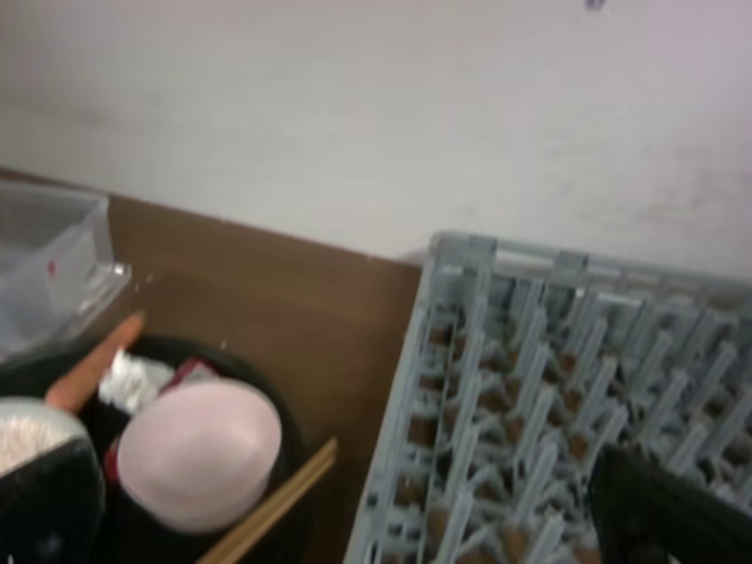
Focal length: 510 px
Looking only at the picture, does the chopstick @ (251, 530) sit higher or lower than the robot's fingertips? lower
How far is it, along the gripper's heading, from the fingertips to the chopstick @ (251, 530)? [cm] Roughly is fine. 17
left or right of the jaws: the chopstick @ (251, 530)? left
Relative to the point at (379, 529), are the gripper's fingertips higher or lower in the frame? higher
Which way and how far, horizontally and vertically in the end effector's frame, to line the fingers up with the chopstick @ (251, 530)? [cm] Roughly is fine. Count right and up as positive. (-6, -23)
